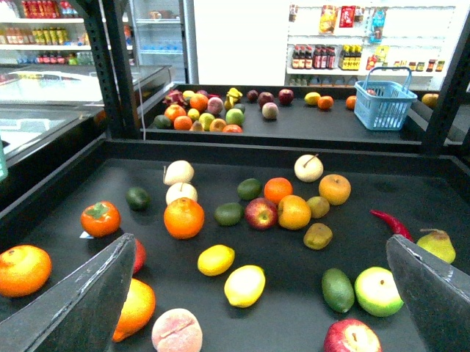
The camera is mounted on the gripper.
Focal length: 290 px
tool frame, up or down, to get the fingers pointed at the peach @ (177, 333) The gripper should go down.
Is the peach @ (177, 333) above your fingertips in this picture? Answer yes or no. No.
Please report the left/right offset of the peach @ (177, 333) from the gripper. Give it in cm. 9.6 cm to the left or so.
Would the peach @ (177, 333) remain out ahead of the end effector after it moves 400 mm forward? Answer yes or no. no
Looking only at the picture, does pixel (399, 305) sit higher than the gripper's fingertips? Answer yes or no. No.
